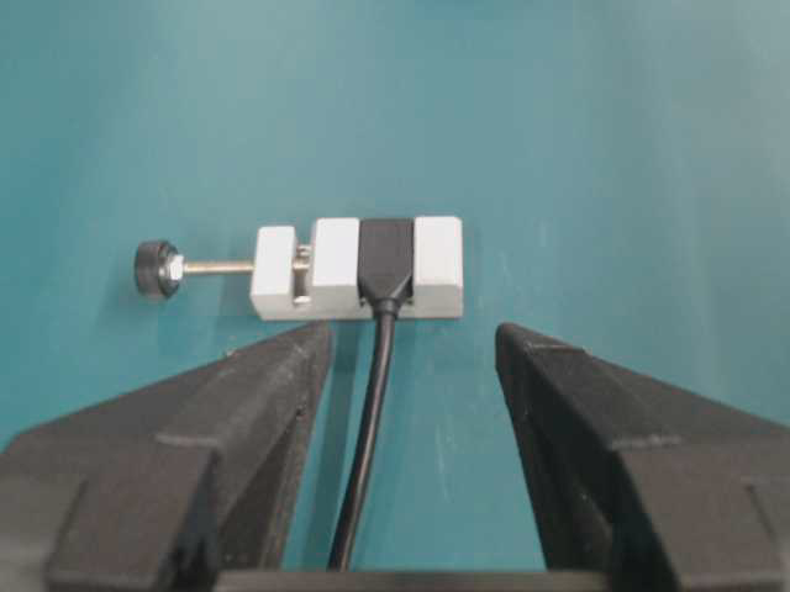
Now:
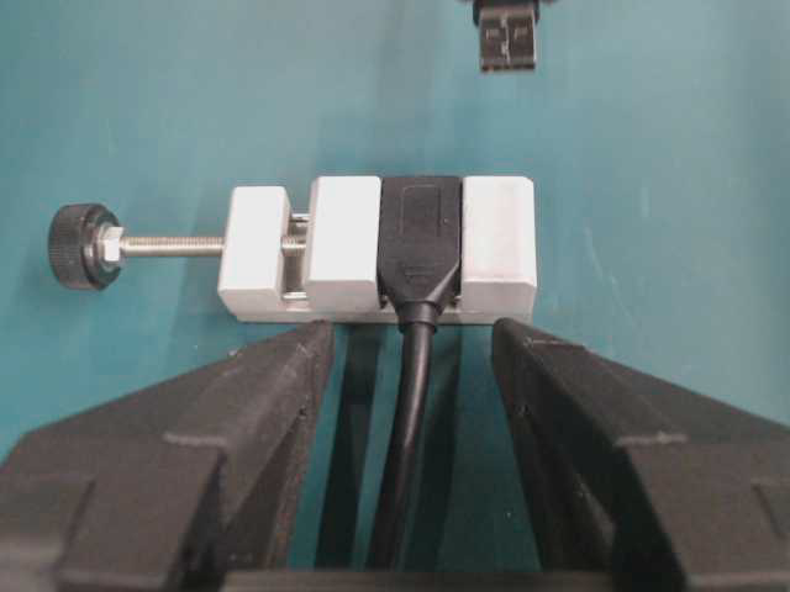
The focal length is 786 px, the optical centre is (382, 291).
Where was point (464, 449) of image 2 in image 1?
[418, 400]
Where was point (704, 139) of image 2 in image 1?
[584, 192]
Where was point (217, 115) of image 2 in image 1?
[242, 181]
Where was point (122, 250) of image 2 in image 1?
[184, 271]
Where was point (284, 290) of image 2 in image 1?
[294, 296]
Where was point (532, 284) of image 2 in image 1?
[460, 286]
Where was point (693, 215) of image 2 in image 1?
[575, 243]
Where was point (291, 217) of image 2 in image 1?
[298, 248]
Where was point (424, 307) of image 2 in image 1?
[388, 302]
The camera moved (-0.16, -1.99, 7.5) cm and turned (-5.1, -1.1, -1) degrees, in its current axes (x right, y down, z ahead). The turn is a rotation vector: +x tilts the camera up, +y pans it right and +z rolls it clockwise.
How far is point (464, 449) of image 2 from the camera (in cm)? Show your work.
In image 1: (418, 400)
Lens distortion: small
Corrected for the turn = (418, 400) rotated by (5.1, 1.1, 1) degrees = (431, 330)
Parallax in y = 330 − 449 = -119 px
Pixels from centre = 330 − 291 = 39 px
Depth = (focal length × move down − pixels from centre × move ahead) ÷ parallax = (786 × (-1.99) − 39 × 7.5) ÷ (-119) = (-1564.14 − 292.5) ÷ (-119) = -1856.64 ÷ (-119) = 15.6 cm
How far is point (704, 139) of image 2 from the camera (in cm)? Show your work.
In image 1: (584, 192)
Lens distortion: small
Corrected for the turn = (584, 192) rotated by (5.1, 1.1, 1) degrees = (606, 123)
Parallax in x = 606 − 704 = -98 px
Pixels from centre = 606 − 382 = 224 px
Depth = (focal length × move right − pixels from centre × move ahead) ÷ parallax = (786 × (-0.16) − 224 × 7.5) ÷ (-98) = (-125.76 − 1680) ÷ (-98) = -1805.76 ÷ (-98) = 18.4 cm
